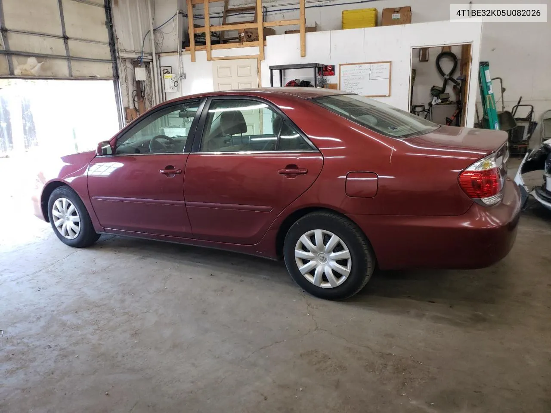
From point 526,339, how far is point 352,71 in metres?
6.17

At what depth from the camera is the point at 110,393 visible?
204cm

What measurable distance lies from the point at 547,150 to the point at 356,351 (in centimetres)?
336

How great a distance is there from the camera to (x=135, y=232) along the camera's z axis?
354cm

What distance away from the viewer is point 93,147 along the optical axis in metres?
9.28

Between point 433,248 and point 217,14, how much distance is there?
921cm

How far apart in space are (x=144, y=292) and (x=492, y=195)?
2.37 metres

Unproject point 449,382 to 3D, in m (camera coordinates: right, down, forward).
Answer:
(0.82, 0.83, 1.99)

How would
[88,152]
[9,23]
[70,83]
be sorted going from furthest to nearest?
[70,83] > [9,23] > [88,152]

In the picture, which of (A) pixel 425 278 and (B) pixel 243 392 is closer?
(B) pixel 243 392

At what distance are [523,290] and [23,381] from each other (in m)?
3.05

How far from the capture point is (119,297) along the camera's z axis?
303 cm

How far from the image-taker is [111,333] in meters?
2.57

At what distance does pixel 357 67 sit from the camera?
298 inches

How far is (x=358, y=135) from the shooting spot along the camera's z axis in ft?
8.27

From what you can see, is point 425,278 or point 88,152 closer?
point 425,278

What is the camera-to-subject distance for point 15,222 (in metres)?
5.02

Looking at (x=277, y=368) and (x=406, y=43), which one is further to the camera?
(x=406, y=43)

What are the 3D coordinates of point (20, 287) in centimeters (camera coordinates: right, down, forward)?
(-197, 62, 326)

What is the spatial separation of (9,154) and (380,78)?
23.4ft

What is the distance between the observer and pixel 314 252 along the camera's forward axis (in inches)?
107

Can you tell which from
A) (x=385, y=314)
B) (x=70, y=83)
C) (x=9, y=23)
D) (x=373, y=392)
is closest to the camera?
(x=373, y=392)

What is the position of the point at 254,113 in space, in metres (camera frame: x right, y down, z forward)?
(-0.15, -0.65, 2.96)
